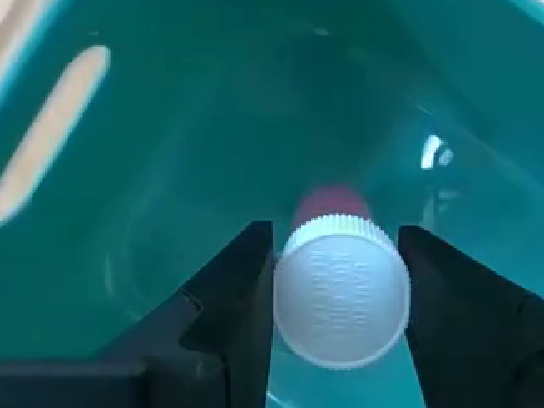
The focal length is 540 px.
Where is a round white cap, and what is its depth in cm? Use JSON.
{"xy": [341, 278], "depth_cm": 9.9}
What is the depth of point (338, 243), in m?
0.099
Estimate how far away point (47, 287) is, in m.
0.147
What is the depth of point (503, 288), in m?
0.076
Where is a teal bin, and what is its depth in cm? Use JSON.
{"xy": [335, 57], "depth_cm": 16.1}
